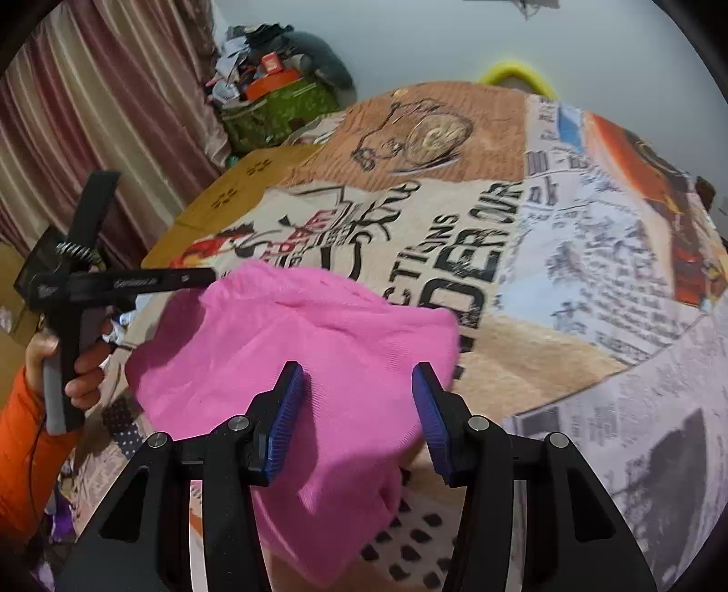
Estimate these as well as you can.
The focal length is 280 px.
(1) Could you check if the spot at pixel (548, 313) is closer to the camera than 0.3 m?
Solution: yes
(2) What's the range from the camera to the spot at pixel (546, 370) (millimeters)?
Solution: 122 mm
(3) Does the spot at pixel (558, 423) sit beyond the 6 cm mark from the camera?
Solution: yes
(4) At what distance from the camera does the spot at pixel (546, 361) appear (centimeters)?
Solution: 12.3 cm
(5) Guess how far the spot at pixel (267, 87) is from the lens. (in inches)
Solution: 39.9 in
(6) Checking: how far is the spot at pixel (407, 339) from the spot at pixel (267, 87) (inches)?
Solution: 56.7 in
